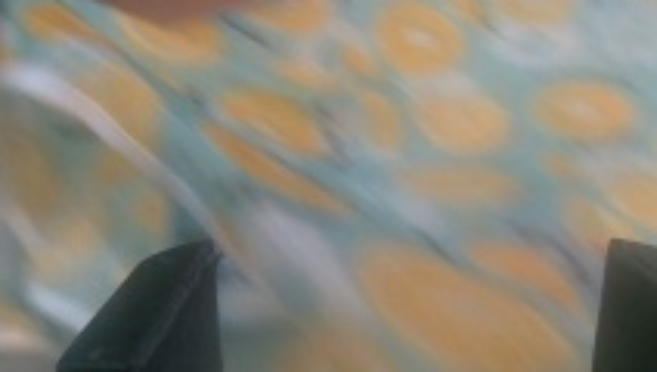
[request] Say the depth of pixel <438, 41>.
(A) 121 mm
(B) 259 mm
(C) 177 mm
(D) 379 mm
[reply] (D)
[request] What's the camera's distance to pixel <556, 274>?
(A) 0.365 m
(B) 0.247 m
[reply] (B)
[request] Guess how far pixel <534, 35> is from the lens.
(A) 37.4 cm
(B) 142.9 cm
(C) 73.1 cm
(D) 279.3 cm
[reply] (A)
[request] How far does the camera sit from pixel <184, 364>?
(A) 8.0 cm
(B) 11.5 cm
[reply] (A)
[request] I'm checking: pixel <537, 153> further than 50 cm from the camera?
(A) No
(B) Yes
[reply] (A)
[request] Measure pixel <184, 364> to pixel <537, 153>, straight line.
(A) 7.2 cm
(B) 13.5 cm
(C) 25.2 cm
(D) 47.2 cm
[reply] (C)
